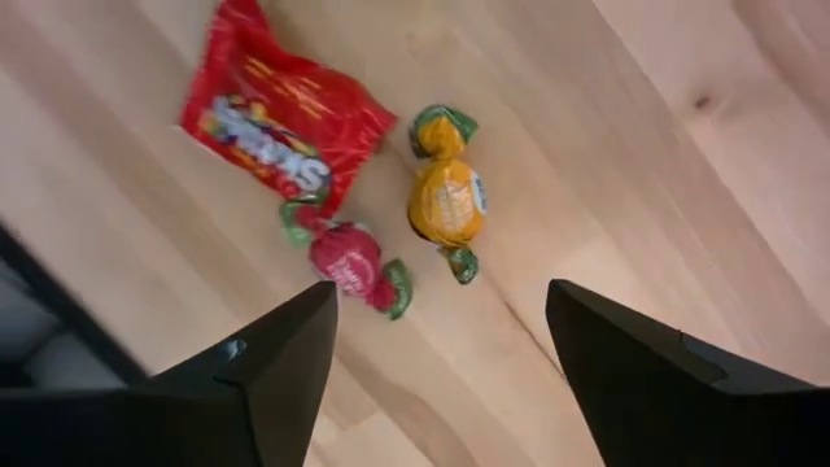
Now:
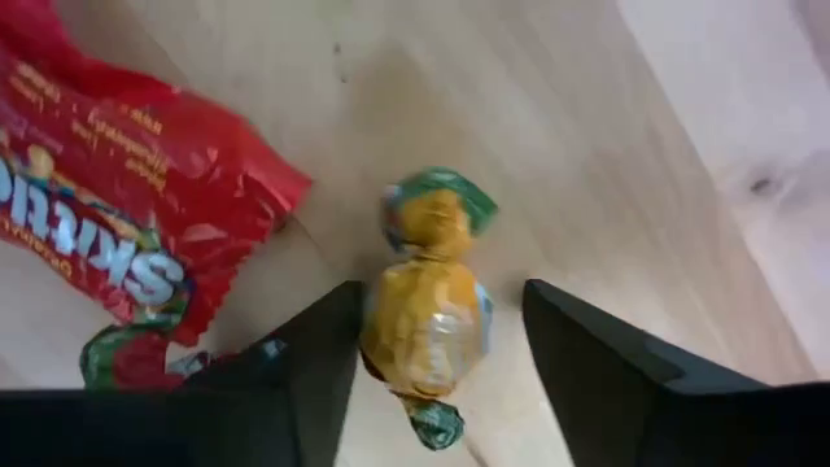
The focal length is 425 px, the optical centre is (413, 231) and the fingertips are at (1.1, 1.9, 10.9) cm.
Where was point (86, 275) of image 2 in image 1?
[274, 176]
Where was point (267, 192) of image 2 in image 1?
[373, 121]
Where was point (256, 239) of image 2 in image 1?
[365, 150]
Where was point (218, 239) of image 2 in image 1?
[345, 150]
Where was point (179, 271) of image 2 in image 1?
[325, 170]
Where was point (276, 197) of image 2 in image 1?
[378, 124]
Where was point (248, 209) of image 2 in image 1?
[362, 132]
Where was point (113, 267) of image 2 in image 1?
[290, 169]
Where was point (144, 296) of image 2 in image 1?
[305, 185]
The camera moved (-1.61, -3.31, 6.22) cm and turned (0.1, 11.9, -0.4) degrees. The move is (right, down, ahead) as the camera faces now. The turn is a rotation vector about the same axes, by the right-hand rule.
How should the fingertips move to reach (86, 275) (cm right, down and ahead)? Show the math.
Match in image 1: (274, 176)
Lens distortion: small
Without the rotation = (274, 176) rotated by (-0.1, -11.9, 0.4) degrees = (168, 170)
Shift in y = 170 - 275 = -105 px
Pixels from centre = 170 - 231 = -61 px
Depth = (focal length * move down - pixels from centre * move ahead) / shift = (425 * (-3.31) - (-61) * 6.22) / (-105) = (-1406.75 - (-379.42)) / (-105) = -1027.33 / (-105) = 9.8 cm
Right of the camera ≈ -7.7 cm
Down from the camera ≈ 1.0 cm
From the fingertips = (right, down, depth) - fingertips = (-7.7, 1.0, 9.8) - (1.1, 1.9, 10.9) = (-8.8, -0.9, -1.1) cm
Between the fingers? no
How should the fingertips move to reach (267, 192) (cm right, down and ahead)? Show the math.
Match in image 1: (373, 121)
Lens distortion: small
Without the rotation = (373, 121) rotated by (-0.1, -11.9, 0.4) degrees = (282, 117)
Shift in y = 117 - 192 = -75 px
Pixels from centre = 117 - 231 = -114 px
Depth = (focal length * move down - pixels from centre * move ahead) / shift = (425 * (-3.31) - (-114) * 6.22) / (-75) = (-1406.75 - (-709.08)) / (-75) = -697.67 / (-75) = 9.3 cm
Right of the camera = (x - centre x) * depth / focal length = (267 - 413) * 9.3 / 425 = -3.2 cm
Down from the camera = (y - centre y) * depth / focal length = (192 - 231) * 9.3 / 425 = -0.9 cm
From the fingertips = (right, down, depth) - fingertips = (-3.2, -0.9, 9.3) - (1.1, 1.9, 10.9) = (-4.3, -2.8, -1.6) cm
Between the fingers? no
